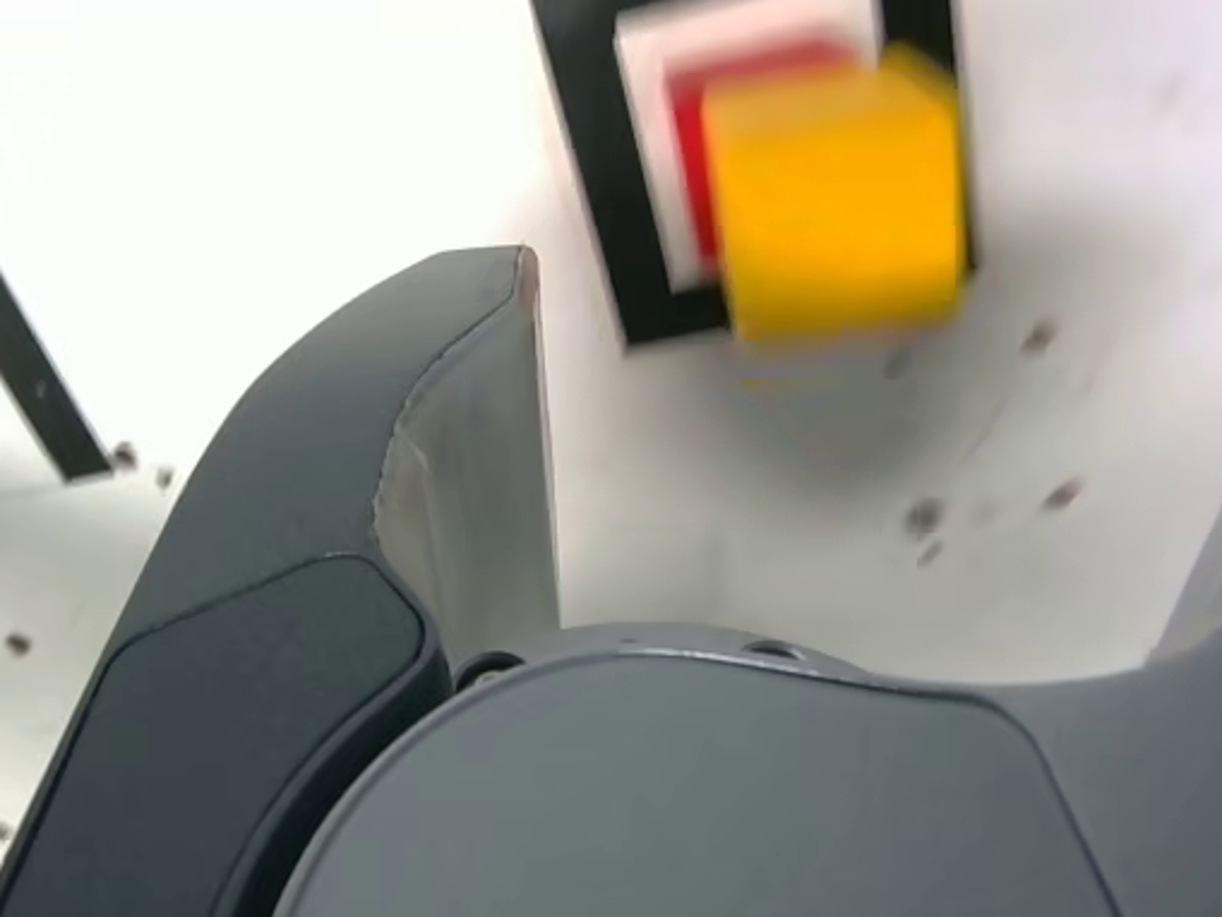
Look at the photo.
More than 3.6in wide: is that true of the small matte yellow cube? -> nope
